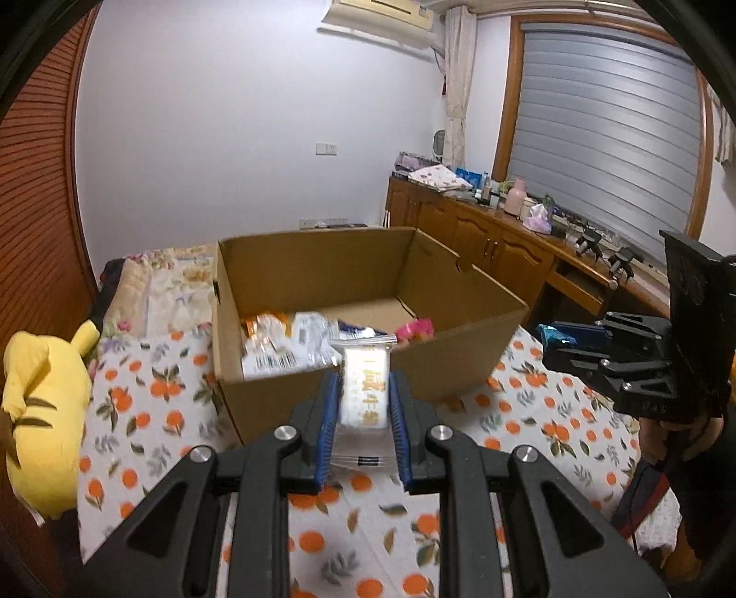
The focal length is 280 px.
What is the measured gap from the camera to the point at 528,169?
1570mm

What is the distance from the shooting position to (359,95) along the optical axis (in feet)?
5.623

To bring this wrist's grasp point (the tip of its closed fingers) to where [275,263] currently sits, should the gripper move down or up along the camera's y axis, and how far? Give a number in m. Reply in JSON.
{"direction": "up", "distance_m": 0.092}

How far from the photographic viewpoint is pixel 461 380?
29.8 centimetres

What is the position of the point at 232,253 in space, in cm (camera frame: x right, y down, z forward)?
(-17.3, -6.7, 33.5)

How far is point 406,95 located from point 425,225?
3.788 ft

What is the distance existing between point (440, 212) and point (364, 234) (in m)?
1.591

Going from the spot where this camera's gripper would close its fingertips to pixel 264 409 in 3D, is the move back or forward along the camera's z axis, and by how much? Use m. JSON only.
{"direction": "forward", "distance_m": 0.046}

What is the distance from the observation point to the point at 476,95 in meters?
1.635

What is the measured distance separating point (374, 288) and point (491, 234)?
50.76 inches

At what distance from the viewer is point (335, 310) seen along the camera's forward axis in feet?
1.440

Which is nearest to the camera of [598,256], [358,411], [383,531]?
[358,411]

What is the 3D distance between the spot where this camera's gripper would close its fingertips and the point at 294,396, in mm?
75

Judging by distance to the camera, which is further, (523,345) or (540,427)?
(523,345)

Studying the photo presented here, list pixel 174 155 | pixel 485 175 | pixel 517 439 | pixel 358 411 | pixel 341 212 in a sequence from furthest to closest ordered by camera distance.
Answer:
pixel 341 212 → pixel 485 175 → pixel 174 155 → pixel 517 439 → pixel 358 411

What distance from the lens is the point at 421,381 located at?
250 millimetres

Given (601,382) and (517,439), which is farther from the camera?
(517,439)

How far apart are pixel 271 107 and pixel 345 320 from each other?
73.01 inches

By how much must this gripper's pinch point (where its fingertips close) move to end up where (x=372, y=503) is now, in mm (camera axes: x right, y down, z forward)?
(6, 139, 73)

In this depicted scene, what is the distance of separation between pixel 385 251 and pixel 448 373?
23.8cm

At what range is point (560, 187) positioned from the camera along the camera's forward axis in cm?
139.5

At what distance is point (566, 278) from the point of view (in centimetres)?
112.4

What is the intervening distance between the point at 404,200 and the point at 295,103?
3.735ft

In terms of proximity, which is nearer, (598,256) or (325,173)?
(598,256)

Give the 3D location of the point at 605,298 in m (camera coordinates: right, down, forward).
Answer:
(0.781, -0.023, 0.677)

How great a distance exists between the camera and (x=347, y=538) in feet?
0.565

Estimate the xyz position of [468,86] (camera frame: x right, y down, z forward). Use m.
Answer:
(0.790, -1.696, 1.601)
